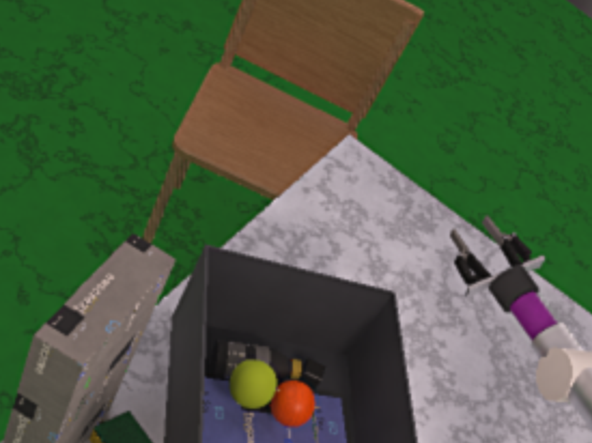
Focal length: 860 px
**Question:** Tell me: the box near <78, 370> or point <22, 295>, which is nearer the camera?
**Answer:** the box near <78, 370>

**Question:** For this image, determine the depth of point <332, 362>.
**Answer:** approx. 4.5 feet

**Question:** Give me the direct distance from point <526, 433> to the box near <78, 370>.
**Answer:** approx. 2.9 feet

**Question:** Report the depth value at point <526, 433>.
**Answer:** approx. 4.7 feet

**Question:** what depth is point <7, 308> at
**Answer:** approx. 7.1 feet

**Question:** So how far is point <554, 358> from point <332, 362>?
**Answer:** approx. 1.3 feet

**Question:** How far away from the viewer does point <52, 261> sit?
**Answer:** approx. 7.6 feet

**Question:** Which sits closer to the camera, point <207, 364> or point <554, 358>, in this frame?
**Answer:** point <554, 358>

